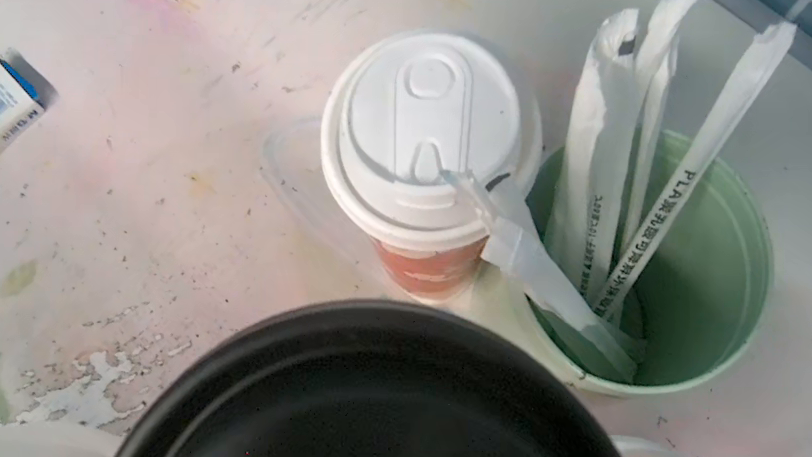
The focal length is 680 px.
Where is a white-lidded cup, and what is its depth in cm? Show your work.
Pixel: (430, 112)
Edges: (371, 238), (482, 46)
Apparent size = √((482 - 371)² + (238 - 46)²) = 222 px
True size ≈ 8.6 cm
Depth = focal length · true size / apparent size = 680 · 8.6 / 222 = 26.3 cm
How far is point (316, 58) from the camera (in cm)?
48.8
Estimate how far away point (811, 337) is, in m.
0.417
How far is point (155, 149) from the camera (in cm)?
47.5
